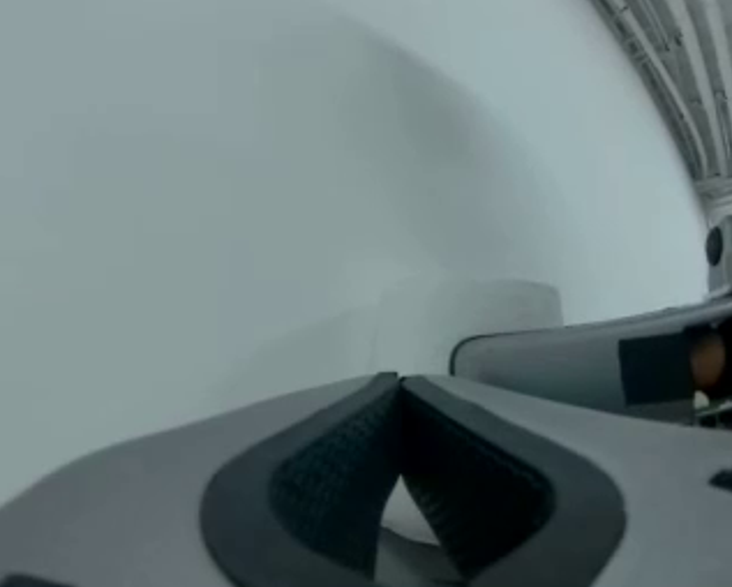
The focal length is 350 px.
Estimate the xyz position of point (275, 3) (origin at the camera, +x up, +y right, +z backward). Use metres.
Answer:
(0.182, -0.064, -0.173)

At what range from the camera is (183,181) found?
14.8cm

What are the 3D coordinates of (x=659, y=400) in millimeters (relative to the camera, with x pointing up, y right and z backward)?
(-36, 84, -83)

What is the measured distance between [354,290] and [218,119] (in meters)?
0.117

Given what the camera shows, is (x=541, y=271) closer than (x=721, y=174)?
Yes

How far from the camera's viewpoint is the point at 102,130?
0.413 ft

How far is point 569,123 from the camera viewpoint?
1.441 ft

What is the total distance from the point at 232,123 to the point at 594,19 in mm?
1451

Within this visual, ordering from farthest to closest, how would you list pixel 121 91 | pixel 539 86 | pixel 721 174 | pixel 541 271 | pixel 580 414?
pixel 721 174 > pixel 539 86 > pixel 541 271 > pixel 121 91 > pixel 580 414

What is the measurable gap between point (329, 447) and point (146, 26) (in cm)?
20.4

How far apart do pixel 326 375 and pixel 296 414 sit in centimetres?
9.8

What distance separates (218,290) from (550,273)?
12.47 inches

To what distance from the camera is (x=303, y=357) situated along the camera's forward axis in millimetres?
179

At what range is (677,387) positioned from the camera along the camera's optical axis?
0.262ft

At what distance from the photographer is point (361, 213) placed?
204 mm

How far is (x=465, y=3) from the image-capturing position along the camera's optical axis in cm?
30.6

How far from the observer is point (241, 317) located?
0.162 metres

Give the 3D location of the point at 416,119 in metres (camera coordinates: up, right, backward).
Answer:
(0.131, 0.037, -0.238)

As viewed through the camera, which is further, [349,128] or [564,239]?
[564,239]

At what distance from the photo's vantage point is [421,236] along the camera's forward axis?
0.231 meters

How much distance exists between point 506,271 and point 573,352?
0.645 feet

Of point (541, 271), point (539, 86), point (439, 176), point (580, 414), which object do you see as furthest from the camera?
point (539, 86)

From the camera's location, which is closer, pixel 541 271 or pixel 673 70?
pixel 541 271
